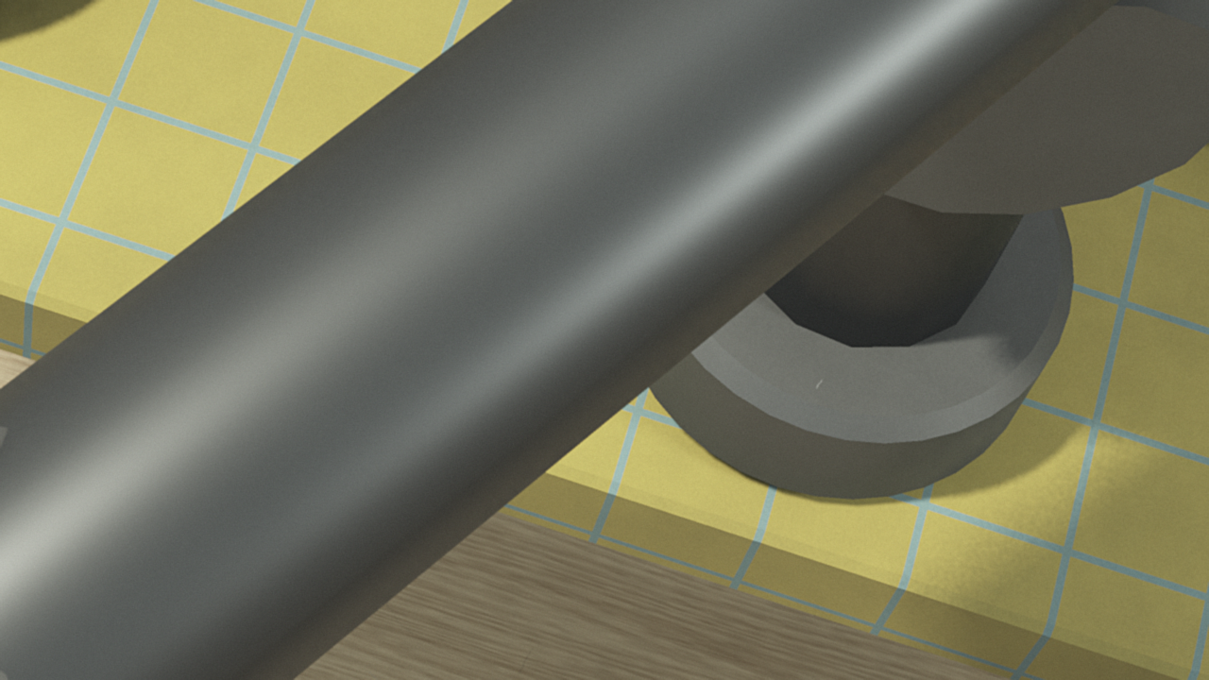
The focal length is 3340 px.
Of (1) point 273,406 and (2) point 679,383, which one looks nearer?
(1) point 273,406

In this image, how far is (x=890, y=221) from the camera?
637 millimetres

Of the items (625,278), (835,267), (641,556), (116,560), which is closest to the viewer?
(116,560)

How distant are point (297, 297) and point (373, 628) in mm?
926

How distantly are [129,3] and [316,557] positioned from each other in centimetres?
33.0

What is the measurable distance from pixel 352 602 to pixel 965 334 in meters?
0.277

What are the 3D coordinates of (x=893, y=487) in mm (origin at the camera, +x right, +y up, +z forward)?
(60, -31, 696)

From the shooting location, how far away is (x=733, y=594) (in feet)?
4.515

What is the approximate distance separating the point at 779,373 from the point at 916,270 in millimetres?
39

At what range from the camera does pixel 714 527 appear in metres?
0.696

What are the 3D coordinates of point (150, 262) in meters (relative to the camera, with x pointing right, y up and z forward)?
(-0.095, 0.016, 0.700)

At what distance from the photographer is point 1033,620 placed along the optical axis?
69.7cm

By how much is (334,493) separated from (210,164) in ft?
0.991

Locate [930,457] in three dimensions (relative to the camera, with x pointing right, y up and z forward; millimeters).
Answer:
(67, -24, 687)

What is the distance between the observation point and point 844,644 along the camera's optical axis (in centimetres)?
137.4

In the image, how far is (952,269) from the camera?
65.3 cm

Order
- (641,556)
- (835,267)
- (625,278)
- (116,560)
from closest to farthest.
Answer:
(116,560)
(625,278)
(835,267)
(641,556)

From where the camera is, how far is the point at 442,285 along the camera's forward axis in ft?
1.403

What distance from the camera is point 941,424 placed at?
2.222ft

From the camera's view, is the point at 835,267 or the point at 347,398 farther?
the point at 835,267

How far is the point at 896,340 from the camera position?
67.8 cm

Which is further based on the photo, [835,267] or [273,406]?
[835,267]

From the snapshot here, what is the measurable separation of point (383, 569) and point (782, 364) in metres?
0.252
